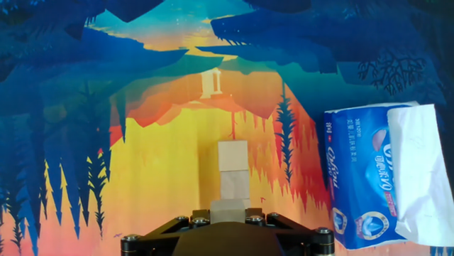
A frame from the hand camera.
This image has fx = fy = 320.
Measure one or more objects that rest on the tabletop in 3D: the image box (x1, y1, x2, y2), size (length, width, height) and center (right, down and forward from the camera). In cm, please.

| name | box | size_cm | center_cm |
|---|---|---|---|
| blue tissue pack | [324, 103, 414, 250] | [13.7, 6.8, 5.3] | [14.0, 4.7, 33.0] |

